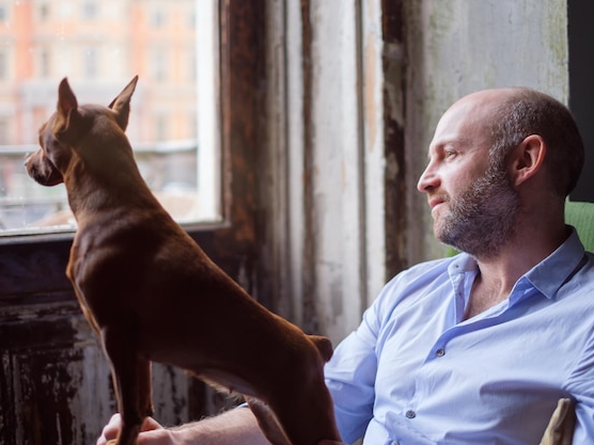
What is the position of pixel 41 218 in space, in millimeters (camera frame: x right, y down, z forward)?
(-675, -11, 1824)

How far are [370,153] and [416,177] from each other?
0.14m

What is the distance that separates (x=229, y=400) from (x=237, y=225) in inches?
20.3

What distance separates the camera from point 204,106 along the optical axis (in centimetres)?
208

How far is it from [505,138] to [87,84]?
1.17 m

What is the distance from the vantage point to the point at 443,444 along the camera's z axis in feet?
3.72

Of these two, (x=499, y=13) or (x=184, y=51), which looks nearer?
(x=499, y=13)

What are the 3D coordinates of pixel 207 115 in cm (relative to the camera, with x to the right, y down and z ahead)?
(-27, -32, 207)

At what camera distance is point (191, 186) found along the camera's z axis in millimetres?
2151

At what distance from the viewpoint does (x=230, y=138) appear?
2052 millimetres

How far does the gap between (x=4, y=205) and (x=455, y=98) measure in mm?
1175

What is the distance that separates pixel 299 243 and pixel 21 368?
83cm

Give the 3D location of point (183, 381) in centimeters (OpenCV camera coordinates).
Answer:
(-33, 46, 198)

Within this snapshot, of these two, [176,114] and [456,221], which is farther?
[176,114]

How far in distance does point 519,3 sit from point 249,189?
3.04 ft

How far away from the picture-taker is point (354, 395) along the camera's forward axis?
53.4 inches

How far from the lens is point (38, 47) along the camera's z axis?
5.95ft

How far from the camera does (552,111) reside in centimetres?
123

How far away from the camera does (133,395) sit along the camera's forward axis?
0.75m

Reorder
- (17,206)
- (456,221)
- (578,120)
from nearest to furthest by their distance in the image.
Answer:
1. (456,221)
2. (578,120)
3. (17,206)

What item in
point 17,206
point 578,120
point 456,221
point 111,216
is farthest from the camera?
point 17,206

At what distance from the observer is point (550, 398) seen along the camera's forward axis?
104 centimetres
